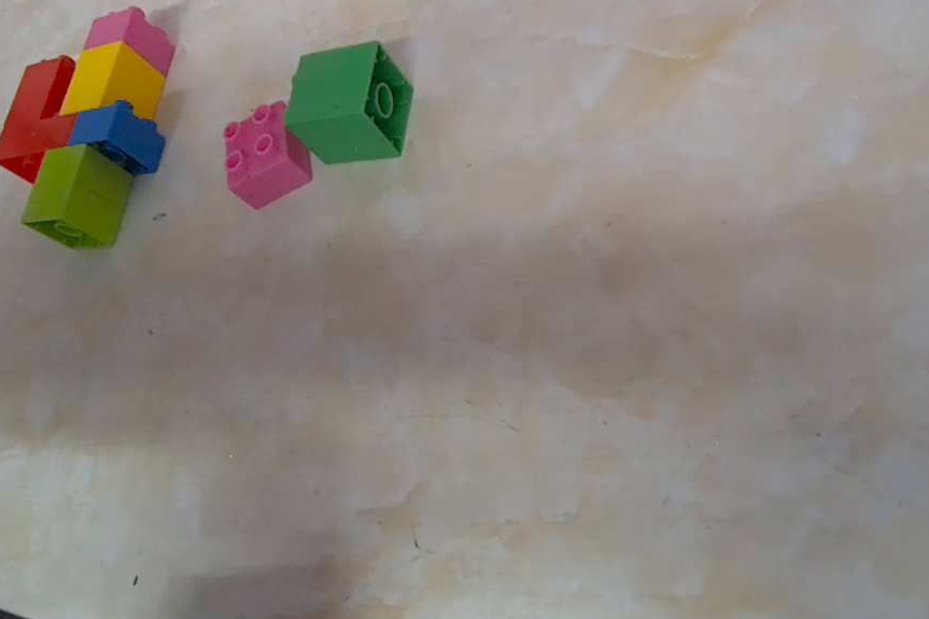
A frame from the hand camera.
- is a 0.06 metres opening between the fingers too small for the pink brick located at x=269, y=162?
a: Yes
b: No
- b
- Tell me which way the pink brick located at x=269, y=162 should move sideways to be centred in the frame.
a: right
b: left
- a
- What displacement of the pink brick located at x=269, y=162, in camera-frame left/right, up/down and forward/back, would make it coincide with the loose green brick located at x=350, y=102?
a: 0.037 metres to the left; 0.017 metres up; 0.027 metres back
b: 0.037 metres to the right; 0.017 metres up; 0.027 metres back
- b
